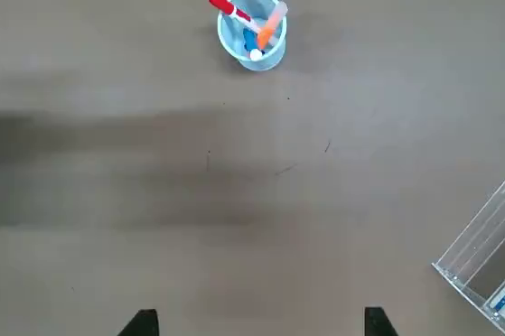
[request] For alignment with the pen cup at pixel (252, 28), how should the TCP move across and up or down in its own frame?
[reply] Shift 0.035 metres left and 0.232 metres up.
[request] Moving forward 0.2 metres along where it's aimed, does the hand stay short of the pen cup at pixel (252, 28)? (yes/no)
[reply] yes
